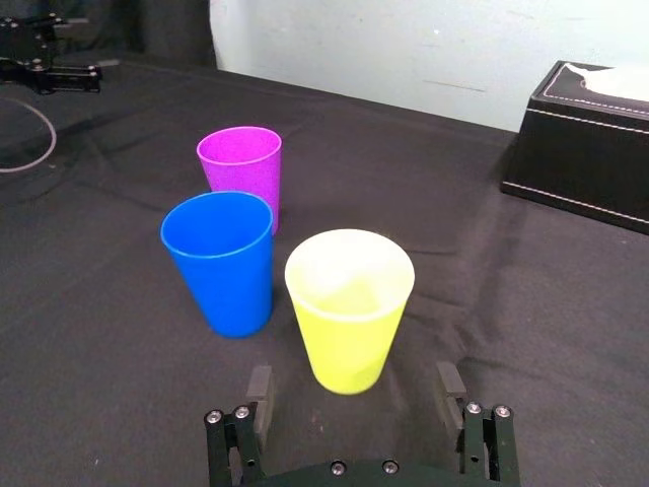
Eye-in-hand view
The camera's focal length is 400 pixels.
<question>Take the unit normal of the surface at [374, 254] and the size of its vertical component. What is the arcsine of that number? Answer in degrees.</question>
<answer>9 deg.</answer>
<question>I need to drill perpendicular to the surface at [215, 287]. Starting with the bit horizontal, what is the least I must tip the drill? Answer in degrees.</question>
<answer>8 deg.</answer>
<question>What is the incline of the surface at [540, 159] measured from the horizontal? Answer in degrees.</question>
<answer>89 deg.</answer>
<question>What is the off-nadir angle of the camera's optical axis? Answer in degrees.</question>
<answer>50 deg.</answer>
